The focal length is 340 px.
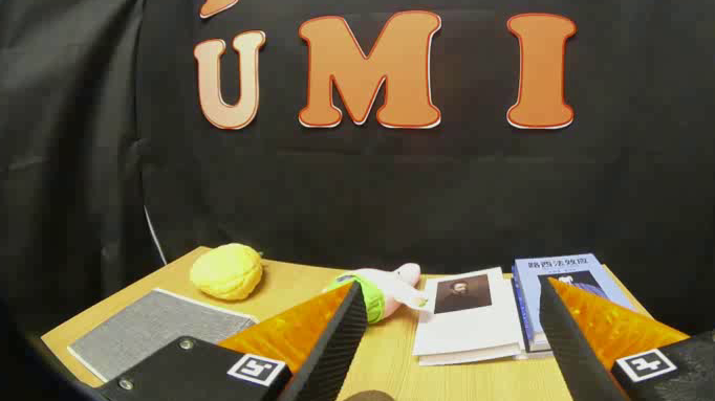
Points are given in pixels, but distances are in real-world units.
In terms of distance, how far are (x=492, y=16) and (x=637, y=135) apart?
1.624 ft

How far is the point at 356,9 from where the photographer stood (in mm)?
733

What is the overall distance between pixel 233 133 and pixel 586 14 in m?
1.031

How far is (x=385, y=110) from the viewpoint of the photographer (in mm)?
788

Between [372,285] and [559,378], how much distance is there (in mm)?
351

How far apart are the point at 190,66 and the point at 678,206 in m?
1.542

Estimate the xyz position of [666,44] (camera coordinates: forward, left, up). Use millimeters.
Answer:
(490, -725, 414)

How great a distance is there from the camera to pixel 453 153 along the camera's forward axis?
77.4 centimetres

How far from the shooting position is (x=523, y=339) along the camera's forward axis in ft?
1.429

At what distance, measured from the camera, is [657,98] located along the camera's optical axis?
1.801ft

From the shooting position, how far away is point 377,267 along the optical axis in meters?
0.948

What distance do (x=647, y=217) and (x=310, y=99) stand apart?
949 mm

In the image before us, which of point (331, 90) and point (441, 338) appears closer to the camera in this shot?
point (441, 338)

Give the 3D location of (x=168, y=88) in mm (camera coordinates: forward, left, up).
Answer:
(1030, 703, 395)

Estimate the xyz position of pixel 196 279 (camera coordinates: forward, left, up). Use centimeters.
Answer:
(70.8, 37.7, -21.5)

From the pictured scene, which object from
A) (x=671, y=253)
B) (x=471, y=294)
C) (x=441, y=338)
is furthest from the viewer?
(x=671, y=253)

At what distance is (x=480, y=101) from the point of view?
2.333 feet

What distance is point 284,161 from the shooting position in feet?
3.076

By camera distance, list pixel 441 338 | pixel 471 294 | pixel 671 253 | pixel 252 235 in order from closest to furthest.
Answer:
pixel 441 338 < pixel 471 294 < pixel 671 253 < pixel 252 235

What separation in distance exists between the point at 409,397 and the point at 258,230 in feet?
2.501

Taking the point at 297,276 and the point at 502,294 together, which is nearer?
the point at 502,294

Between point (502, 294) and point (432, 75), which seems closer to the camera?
point (502, 294)

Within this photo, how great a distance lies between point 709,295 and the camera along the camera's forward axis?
0.564 meters
